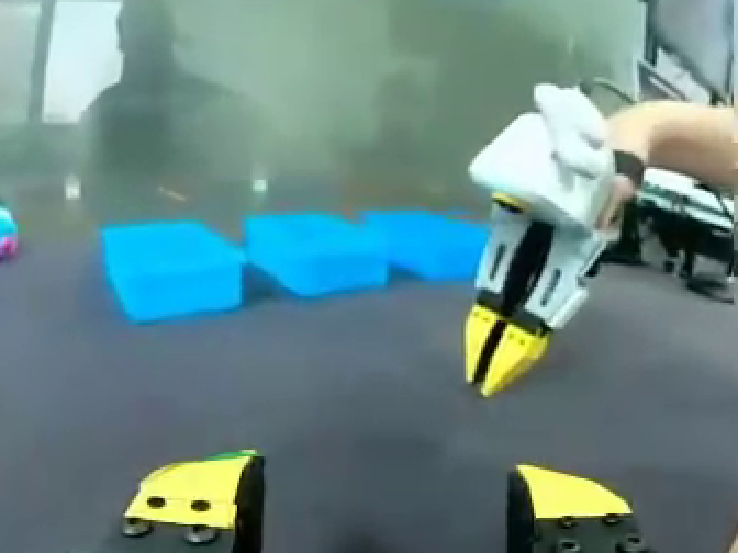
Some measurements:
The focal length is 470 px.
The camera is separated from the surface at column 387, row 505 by 20.7 centimeters.
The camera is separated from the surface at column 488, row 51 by 86.6 centimeters.
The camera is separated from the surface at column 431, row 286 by 54.2 centimeters.
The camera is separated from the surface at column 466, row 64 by 84.9 centimeters.
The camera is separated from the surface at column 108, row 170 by 57.2 centimeters.
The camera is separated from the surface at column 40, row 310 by 35.8 centimeters.
